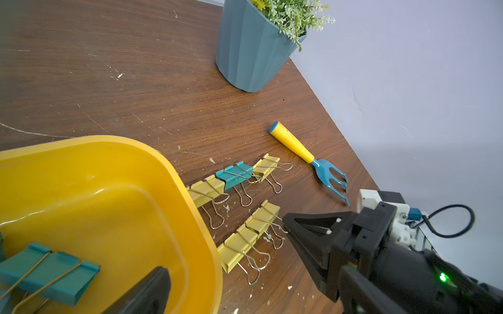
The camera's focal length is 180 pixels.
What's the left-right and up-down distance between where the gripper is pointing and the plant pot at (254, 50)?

Right: 0.4cm, then up: 11.9cm.

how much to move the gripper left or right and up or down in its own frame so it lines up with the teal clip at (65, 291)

Left: 13.6cm, then down: 4.3cm.

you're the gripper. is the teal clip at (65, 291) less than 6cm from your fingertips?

No.

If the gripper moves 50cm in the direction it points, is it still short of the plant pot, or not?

No.

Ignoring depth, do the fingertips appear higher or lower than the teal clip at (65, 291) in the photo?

Higher.

